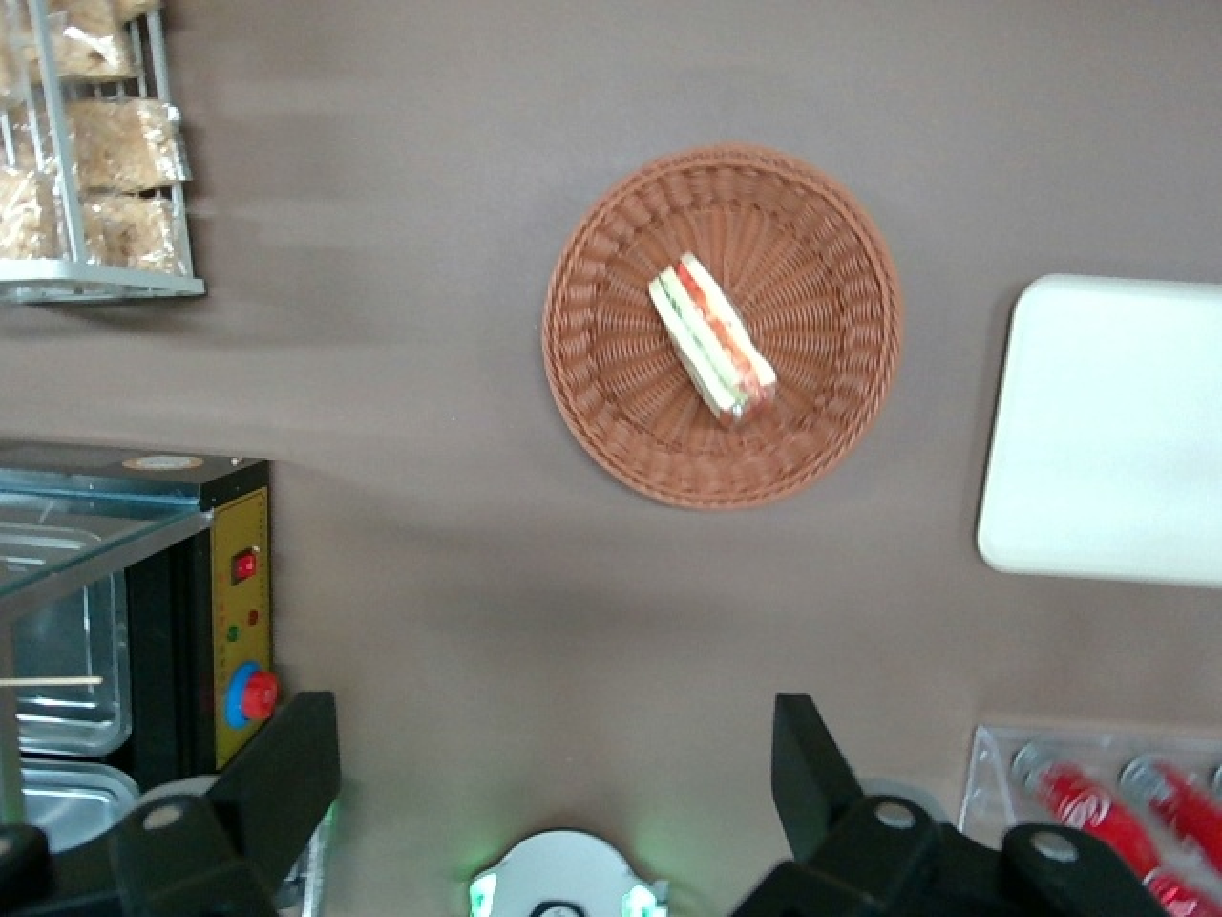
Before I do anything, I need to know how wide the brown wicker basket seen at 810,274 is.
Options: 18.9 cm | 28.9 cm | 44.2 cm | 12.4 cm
28.9 cm
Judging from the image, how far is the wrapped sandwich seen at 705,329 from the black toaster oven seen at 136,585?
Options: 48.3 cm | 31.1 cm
48.3 cm
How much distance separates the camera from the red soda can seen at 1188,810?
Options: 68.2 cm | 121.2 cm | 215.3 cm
68.2 cm
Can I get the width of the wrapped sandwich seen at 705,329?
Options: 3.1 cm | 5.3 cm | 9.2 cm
5.3 cm
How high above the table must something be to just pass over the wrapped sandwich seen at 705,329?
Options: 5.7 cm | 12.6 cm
12.6 cm
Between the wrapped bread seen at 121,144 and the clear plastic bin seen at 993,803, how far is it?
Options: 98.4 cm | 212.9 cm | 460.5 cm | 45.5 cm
98.4 cm
